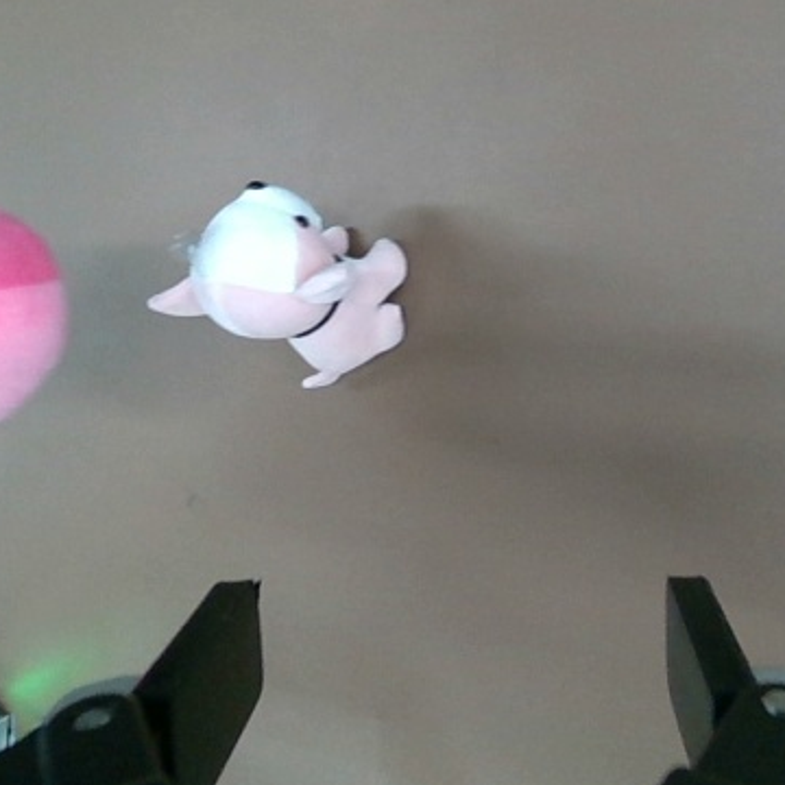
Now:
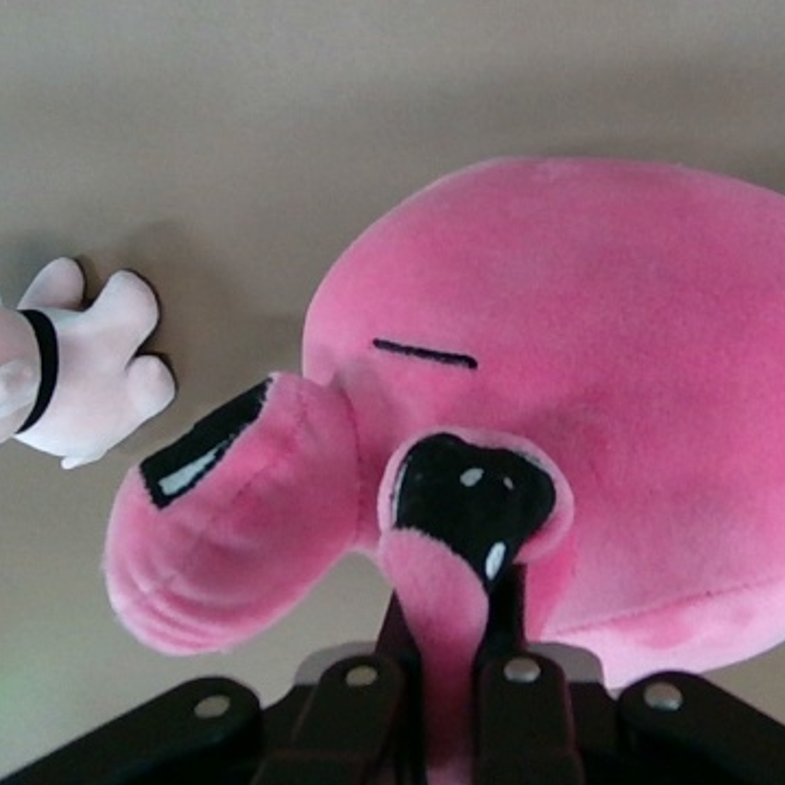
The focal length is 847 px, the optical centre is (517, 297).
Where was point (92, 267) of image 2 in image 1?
[359, 236]
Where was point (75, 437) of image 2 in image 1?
[337, 349]
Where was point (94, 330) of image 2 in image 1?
[370, 270]
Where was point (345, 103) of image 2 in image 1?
[588, 128]
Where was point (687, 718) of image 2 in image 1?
on the gripper
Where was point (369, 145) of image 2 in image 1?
[601, 157]
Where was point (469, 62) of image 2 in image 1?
[684, 106]
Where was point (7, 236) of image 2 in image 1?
hidden
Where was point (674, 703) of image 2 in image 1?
on the gripper
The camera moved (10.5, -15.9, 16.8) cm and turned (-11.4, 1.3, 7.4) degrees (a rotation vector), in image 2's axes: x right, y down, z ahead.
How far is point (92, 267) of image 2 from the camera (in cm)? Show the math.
Match in image 1: (359, 236)
Lens distortion: small
Without the rotation = (359, 236) rotated by (11.4, -1.3, -7.4) degrees = (316, 85)
Shift in x = 316 − 92 = 224 px
Pixels from centre = 316 − 517 = -201 px
Depth = (focal length × move right − pixels from centre × move ahead) / shift = (847 × 10.5 − (-201) × 16.8) / 224 = (8893.5 − (-3376.8)) / 224 = 12270.3 / 224 = 54.8 cm
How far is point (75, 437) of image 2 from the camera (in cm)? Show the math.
Match in image 1: (337, 349)
Lens distortion: small
Without the rotation = (337, 349) rotated by (11.4, -1.3, -7.4) degrees = (313, 204)
Shift in x = 313 − 75 = 238 px
Pixels from centre = 313 − 517 = -204 px
Depth = (focal length × move right − pixels from centre × move ahead) / shift = (847 × 10.5 − (-204) × 16.8) / 238 = (8893.5 − (-3427.2)) / 238 = 12320.7 / 238 = 51.8 cm
